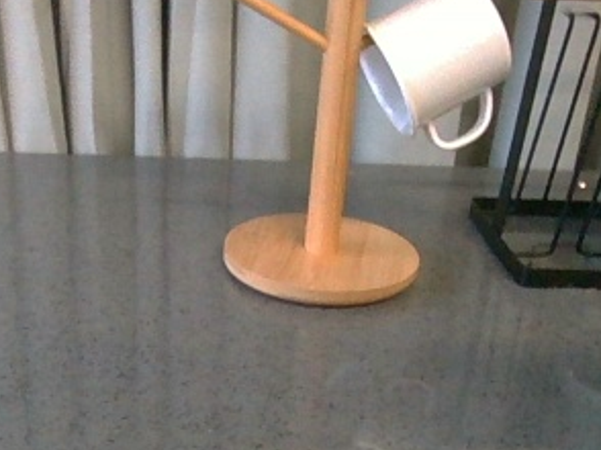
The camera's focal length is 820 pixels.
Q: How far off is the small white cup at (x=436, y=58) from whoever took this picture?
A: 483mm
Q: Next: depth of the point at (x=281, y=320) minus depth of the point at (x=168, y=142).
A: -281mm
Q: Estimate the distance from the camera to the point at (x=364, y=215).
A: 658mm
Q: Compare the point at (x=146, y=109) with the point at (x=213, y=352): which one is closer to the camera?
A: the point at (x=213, y=352)
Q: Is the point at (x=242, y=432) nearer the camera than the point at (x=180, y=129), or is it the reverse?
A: the point at (x=242, y=432)
